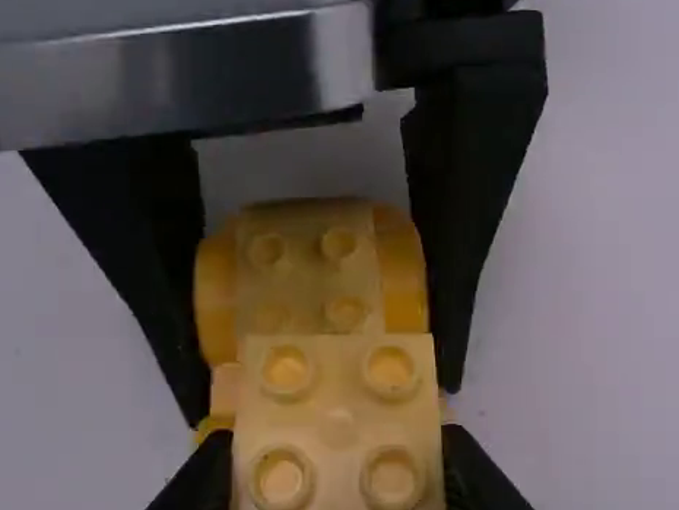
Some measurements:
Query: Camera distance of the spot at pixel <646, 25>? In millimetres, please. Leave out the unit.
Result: 214
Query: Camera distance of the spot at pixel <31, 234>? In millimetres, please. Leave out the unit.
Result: 184
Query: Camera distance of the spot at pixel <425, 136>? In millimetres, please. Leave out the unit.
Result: 121
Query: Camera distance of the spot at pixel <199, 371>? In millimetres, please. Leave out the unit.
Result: 132
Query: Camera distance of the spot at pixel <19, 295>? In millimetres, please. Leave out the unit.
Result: 174
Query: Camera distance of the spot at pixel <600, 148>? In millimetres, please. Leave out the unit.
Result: 189
